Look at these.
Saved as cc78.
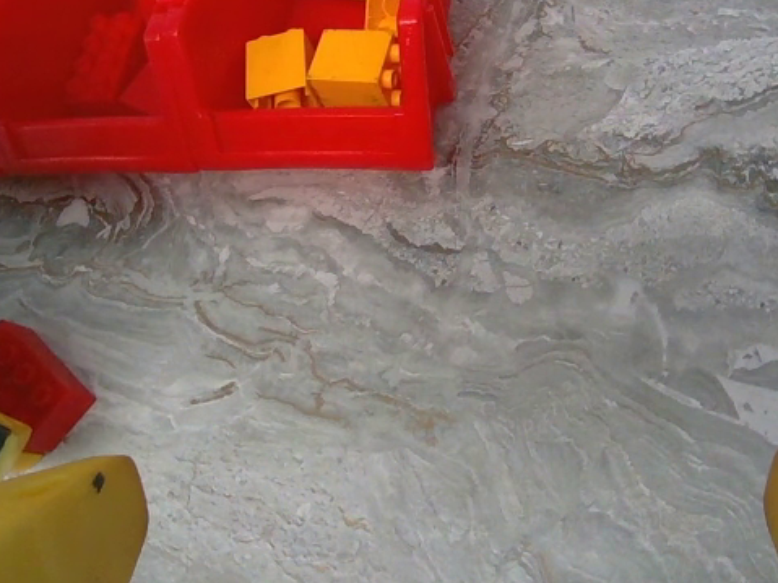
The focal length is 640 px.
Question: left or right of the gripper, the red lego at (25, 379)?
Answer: left

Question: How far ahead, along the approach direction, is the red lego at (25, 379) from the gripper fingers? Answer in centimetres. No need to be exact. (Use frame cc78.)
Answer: ~17 centimetres

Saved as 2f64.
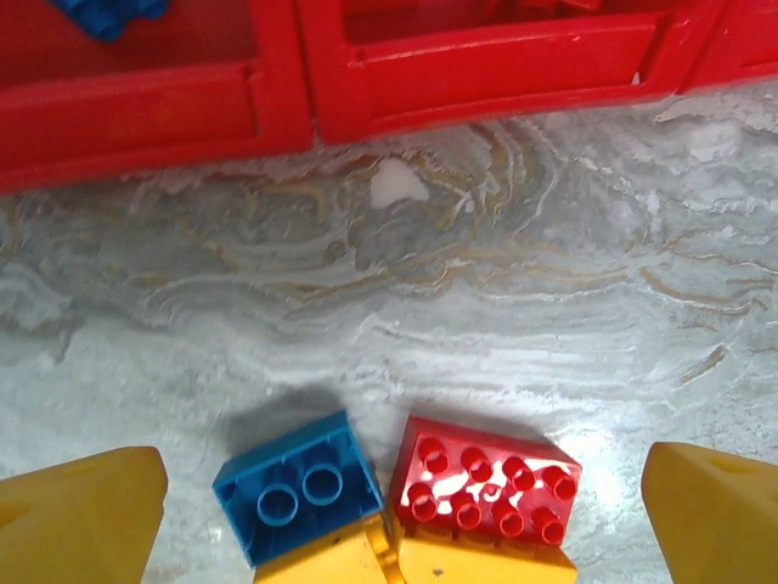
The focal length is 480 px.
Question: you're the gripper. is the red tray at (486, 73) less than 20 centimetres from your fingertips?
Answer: yes

